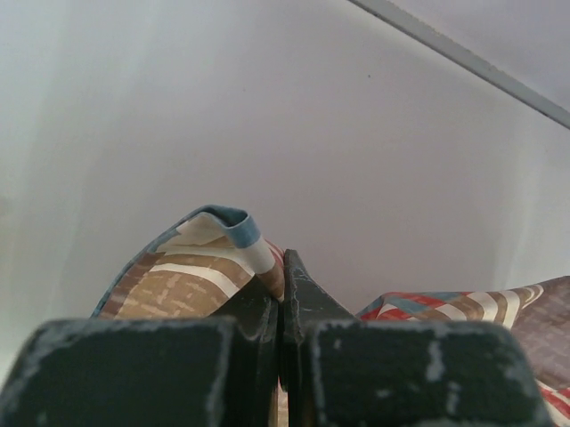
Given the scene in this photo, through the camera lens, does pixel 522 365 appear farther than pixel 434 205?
No

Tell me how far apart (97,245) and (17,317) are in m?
0.083

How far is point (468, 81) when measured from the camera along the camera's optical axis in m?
0.473

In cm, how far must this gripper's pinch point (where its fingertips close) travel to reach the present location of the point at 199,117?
23.0

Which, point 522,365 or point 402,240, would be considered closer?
point 522,365

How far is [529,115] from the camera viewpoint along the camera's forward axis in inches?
20.97

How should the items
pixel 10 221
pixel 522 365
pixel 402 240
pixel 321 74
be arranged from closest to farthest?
1. pixel 522 365
2. pixel 10 221
3. pixel 321 74
4. pixel 402 240

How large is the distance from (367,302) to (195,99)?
12.00 inches

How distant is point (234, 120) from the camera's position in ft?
1.137

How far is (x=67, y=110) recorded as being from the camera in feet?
0.950

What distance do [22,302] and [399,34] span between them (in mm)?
482

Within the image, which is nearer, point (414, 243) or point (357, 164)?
point (357, 164)

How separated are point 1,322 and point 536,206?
70.3 centimetres

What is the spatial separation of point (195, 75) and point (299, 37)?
122 mm

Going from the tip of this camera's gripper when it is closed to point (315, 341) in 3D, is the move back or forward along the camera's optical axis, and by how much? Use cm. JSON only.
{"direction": "back", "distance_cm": 11.5}

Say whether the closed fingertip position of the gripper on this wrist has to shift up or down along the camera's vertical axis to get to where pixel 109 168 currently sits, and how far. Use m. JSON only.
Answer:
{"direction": "up", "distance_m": 0.059}

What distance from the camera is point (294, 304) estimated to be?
87mm

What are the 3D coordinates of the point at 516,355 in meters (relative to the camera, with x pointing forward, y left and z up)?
(0.033, -0.022, -0.013)

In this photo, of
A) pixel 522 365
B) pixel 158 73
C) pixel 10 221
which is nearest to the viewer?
pixel 522 365

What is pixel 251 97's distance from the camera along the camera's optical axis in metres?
0.352

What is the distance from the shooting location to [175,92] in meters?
0.323

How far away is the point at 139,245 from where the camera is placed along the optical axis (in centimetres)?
32.0

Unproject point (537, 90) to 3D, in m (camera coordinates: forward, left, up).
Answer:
(0.529, -0.386, 0.191)

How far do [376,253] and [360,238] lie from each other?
0.103ft

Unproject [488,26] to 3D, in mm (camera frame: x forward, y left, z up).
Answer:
(415, -243, 228)

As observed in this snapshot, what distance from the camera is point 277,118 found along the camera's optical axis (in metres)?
0.365

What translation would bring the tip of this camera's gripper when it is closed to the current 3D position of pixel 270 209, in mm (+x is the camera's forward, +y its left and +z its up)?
(220, 16, 24)
